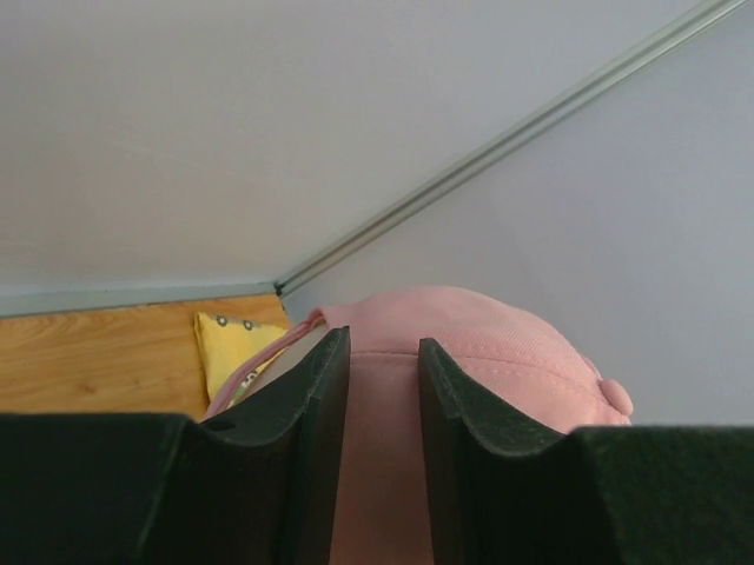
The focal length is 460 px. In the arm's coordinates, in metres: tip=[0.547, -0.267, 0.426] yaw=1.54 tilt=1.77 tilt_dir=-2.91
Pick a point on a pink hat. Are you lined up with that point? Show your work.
Pink hat: pixel (509, 350)
Spot straight below the gripper: (381, 343)
Error right in the picture ≈ 0.029 m
Error up in the picture ≈ 0.002 m
Picture right, in the arm's axes = (cos(yaw), sin(yaw)) = (cos(1.54), sin(1.54)) = (0.031, 1.000)
Picture up, in the arm's axes = (-sin(yaw), cos(yaw)) = (-1.000, 0.031)
Move = error right × picture right + error up × picture up = 0.029 × (0.031, 1.000) + 0.002 × (-1.000, 0.031) = (-0.001, 0.029) m
Goal = tip + move = (0.547, -0.267) + (-0.001, 0.029) = (0.546, -0.238) m
Length of the move = √((-0.001)² + 0.029²) = 0.029 m
Lined up (within 0.02 m)? 0.029 ≥ 0.02, so no
